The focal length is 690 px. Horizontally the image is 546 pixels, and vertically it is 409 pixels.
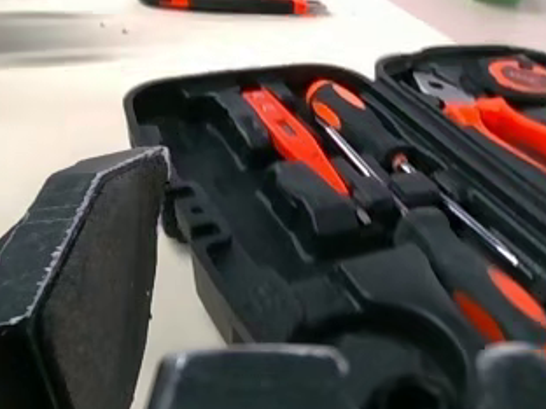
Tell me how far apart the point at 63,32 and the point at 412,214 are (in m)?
0.307

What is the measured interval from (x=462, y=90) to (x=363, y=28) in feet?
0.553

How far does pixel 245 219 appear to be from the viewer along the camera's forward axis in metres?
0.305

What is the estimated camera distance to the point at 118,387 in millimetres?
79

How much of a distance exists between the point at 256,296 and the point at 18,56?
277mm

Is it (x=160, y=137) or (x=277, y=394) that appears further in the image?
(x=160, y=137)

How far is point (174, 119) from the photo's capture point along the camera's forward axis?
36.9 centimetres

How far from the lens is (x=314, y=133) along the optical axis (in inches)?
14.11

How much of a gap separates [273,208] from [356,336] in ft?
0.293

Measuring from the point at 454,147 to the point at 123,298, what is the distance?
0.892ft

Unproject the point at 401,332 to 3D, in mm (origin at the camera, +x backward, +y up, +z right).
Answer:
(-238, -44, 45)

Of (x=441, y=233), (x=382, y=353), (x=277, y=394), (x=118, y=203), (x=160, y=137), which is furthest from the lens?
(x=160, y=137)

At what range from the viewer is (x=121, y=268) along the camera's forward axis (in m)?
0.082

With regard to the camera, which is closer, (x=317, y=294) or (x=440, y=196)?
(x=317, y=294)

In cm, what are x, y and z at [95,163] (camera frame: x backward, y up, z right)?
(-8.7, 0.5, -2.1)

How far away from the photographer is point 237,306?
235 millimetres

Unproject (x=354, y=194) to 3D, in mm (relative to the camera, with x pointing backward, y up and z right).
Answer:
(-303, 5, 36)

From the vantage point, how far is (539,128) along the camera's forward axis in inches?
13.61

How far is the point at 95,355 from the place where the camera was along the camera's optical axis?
0.238 ft

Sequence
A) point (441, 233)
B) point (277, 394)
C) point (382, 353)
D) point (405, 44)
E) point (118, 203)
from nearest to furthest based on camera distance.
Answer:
point (277, 394) < point (118, 203) < point (382, 353) < point (441, 233) < point (405, 44)

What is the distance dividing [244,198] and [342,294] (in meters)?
0.084

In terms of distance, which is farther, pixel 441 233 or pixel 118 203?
pixel 441 233

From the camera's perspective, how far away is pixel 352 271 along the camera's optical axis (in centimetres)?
25.7
